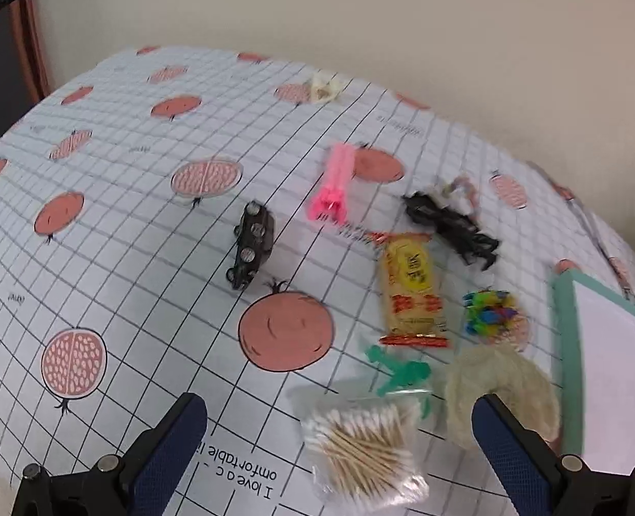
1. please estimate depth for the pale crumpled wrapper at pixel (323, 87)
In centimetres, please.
41.7 cm
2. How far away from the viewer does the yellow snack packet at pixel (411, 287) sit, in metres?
0.230 m
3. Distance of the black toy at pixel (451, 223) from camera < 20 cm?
no
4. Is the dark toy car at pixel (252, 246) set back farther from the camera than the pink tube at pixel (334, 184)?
no
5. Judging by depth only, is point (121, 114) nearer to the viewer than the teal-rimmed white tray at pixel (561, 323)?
no
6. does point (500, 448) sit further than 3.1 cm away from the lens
yes
